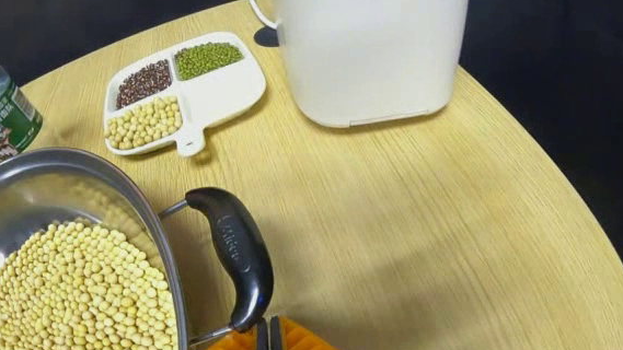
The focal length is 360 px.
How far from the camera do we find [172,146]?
0.26 metres

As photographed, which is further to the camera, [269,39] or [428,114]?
[269,39]

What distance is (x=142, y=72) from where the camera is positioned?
0.31m

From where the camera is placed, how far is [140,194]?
15.2cm

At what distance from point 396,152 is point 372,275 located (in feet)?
0.32

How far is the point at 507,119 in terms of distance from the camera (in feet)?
0.80

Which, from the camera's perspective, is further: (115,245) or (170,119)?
(170,119)

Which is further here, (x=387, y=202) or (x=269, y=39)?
(x=269, y=39)

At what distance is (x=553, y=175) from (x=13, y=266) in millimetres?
407

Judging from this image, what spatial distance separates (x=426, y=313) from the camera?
166mm

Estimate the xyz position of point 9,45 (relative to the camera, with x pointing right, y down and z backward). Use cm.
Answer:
(-47.6, -24.2, -36.5)

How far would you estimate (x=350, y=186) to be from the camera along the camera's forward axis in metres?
0.22

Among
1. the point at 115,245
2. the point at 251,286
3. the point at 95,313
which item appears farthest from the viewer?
the point at 115,245

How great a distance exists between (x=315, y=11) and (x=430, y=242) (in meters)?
0.16

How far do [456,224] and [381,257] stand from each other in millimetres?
52

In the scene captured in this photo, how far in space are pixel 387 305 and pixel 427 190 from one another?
8.5 centimetres

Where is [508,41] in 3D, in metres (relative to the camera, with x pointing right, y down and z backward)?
(0.410, -0.299, -0.579)

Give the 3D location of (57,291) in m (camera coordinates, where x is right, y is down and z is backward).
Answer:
(-0.162, 0.089, -0.172)

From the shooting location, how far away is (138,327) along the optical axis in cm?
15.8

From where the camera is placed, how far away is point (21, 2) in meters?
0.32

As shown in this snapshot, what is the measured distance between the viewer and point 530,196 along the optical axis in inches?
7.95

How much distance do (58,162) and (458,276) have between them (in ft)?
0.84

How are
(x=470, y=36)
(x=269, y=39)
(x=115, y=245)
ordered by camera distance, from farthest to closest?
(x=470, y=36)
(x=269, y=39)
(x=115, y=245)
